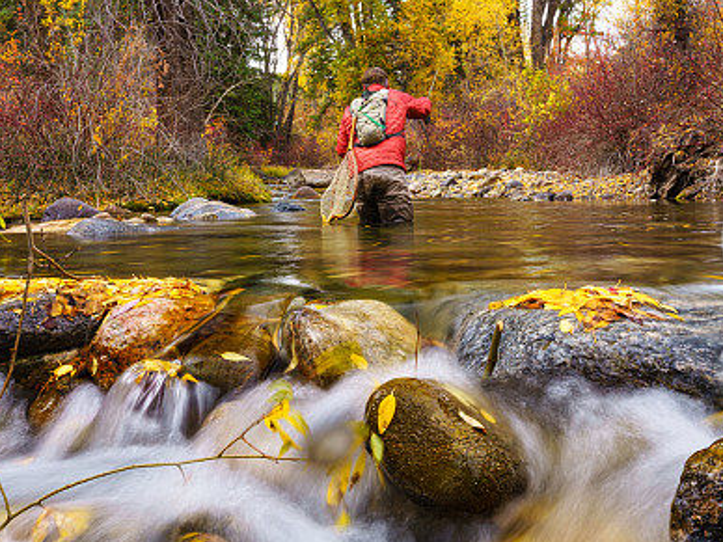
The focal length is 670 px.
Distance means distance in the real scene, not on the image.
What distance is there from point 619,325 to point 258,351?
169 cm

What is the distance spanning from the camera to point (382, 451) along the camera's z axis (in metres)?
2.31

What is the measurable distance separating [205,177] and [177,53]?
8.09 ft

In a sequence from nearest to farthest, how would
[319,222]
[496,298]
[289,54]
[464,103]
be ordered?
[496,298] → [319,222] → [464,103] → [289,54]

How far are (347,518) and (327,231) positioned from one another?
20.5 feet

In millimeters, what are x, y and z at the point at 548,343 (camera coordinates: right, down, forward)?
(829, 314, 2932)

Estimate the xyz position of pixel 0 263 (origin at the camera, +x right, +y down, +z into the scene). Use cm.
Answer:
(-294, -8, 562)

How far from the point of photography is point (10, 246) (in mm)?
6702

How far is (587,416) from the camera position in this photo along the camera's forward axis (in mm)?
2663

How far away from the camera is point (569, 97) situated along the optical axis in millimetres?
17313

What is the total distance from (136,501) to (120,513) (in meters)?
0.09

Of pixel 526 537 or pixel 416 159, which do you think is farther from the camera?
pixel 416 159

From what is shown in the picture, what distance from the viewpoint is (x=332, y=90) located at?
26552 mm

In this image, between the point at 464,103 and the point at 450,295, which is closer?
the point at 450,295

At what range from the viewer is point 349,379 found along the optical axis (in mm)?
2976

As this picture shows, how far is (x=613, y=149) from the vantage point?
1526 cm

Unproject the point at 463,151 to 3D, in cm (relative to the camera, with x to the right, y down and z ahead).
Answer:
(332, -389, 2136)

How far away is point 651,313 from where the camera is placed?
10.3 feet

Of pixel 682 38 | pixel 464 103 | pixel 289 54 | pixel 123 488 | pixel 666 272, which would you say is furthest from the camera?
pixel 289 54

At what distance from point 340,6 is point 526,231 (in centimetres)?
1730

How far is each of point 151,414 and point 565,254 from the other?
12.7 ft

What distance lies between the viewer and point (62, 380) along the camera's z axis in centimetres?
331

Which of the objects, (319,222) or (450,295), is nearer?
(450,295)
